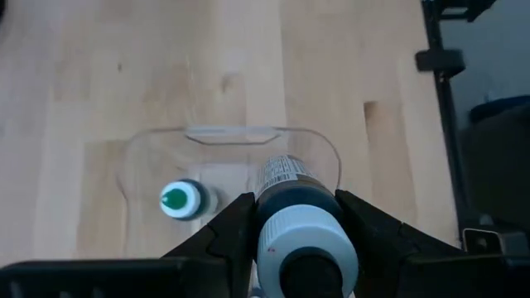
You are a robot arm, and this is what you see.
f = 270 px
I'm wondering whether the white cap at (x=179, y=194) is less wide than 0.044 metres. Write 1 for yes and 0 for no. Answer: 1
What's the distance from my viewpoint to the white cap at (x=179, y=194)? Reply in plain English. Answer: Relative to the camera, the white cap at (x=179, y=194) sits at a depth of 205 millimetres.
